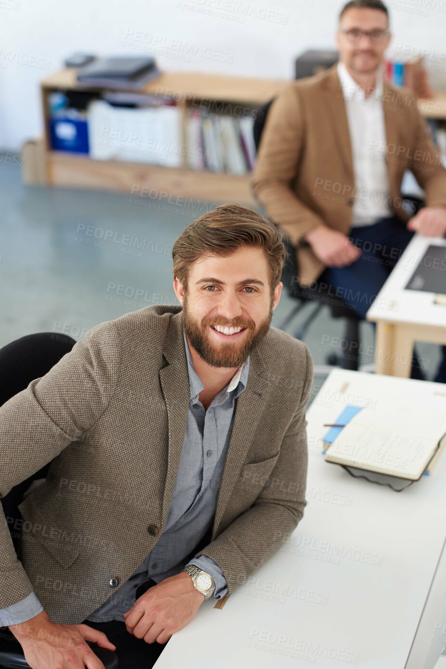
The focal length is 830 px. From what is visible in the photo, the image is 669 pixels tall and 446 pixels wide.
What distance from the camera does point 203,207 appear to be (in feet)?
17.0

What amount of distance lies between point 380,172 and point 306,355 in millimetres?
1922

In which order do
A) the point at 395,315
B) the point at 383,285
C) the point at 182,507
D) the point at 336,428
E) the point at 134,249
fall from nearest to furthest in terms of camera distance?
the point at 182,507 → the point at 336,428 → the point at 395,315 → the point at 383,285 → the point at 134,249

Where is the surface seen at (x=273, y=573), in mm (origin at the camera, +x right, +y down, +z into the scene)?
(93, 443, 1538)

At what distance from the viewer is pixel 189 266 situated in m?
1.57

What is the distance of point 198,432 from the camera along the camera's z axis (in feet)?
5.18

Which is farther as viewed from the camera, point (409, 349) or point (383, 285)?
point (383, 285)

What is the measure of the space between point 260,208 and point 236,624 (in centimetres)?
393

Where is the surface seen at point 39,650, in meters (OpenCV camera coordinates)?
(-0.31, 0.53, 1.40)

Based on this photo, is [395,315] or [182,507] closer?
[182,507]

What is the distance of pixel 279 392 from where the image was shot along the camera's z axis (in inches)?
64.5

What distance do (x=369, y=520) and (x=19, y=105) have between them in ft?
15.8

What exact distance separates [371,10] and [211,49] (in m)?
2.27

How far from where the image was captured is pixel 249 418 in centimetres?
159

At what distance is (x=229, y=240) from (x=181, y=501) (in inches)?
20.0

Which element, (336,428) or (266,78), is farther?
(266,78)

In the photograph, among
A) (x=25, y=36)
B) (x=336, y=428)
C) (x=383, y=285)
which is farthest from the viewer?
(x=25, y=36)

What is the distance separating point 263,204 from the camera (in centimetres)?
327

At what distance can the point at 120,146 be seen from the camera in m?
5.28

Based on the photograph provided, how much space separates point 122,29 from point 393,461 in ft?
14.4

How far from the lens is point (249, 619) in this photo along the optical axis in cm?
142

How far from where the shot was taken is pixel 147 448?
4.98ft

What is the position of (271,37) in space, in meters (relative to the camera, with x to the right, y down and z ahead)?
(0.30, -1.85, 5.19)
